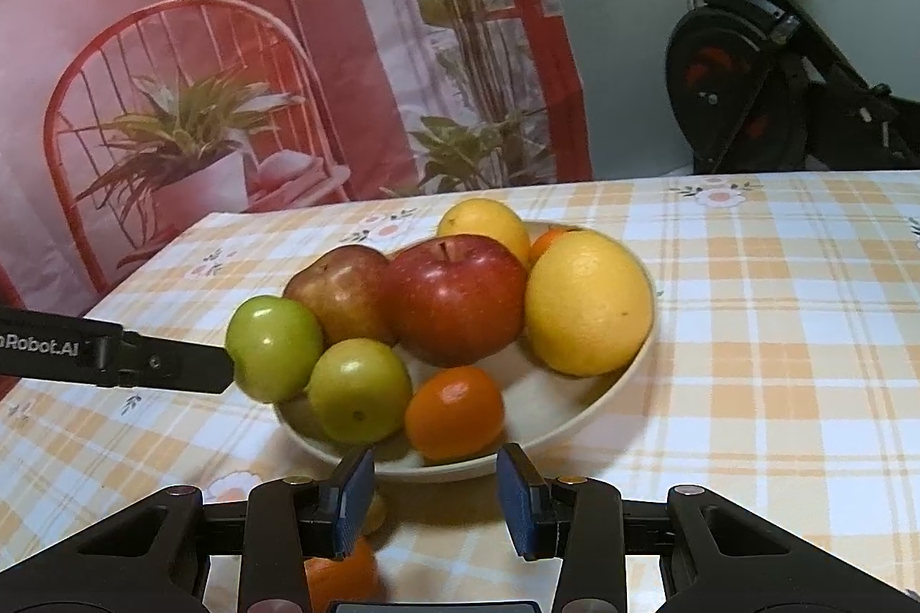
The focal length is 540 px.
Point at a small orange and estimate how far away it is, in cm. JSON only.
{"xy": [455, 412], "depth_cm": 20.6}
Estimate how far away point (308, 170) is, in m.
0.77
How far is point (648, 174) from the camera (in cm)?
146.8
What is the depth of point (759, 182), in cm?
35.1
